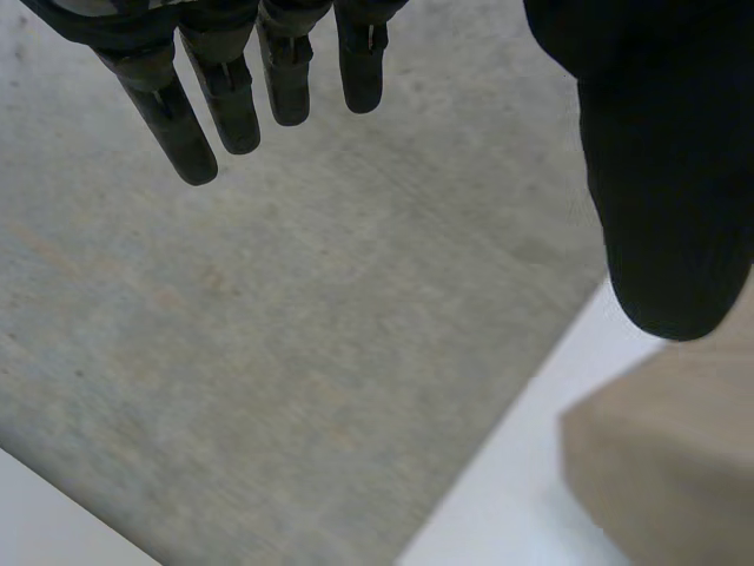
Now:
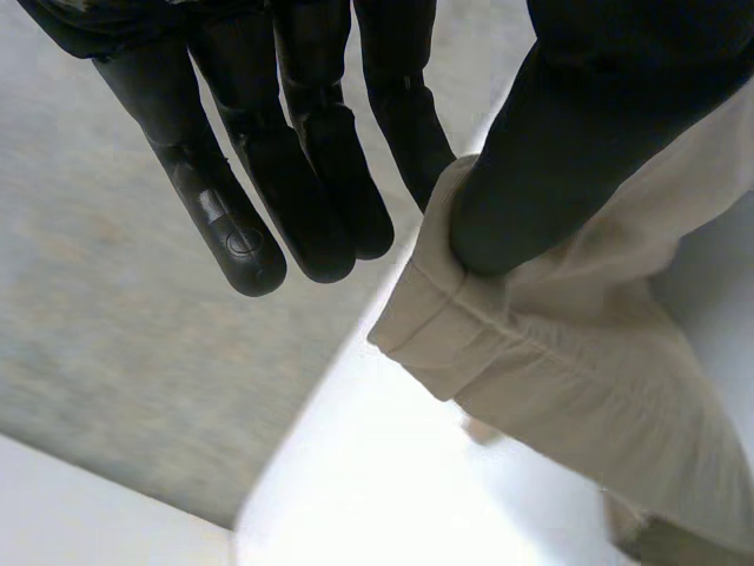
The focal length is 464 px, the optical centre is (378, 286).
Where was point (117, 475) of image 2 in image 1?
out of view
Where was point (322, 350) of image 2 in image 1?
[455, 448]
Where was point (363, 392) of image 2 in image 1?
[515, 532]
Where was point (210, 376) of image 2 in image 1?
[313, 466]
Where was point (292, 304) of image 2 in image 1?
[421, 384]
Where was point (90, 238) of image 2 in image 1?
[197, 290]
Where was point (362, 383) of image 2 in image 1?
[513, 516]
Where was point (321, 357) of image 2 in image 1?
[453, 457]
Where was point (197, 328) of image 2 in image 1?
[303, 404]
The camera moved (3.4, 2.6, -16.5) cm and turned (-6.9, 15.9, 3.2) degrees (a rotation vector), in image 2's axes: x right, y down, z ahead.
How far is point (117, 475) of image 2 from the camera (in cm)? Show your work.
Same point in image 1: out of view, so can't triangulate
Depth by eye ≈ 70.8 cm
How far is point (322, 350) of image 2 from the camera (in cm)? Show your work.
Same point in image 1: (455, 448)
Lens distortion: small
Corrected for the turn = (455, 448) rotated by (6.9, -15.9, -3.2) degrees = (332, 385)
Disparity in y = 385 - 350 = 35 px
Pixels from centre = 385 - 286 = 99 px
Depth = (focal length × move down - pixels from centre × move ahead) / disparity = (464 × 2.6 - 99 × (-16.5)) / 35 = (1206.4 - (-1633.5)) / 35 = 2839.9 / 35 = 81.1 cm
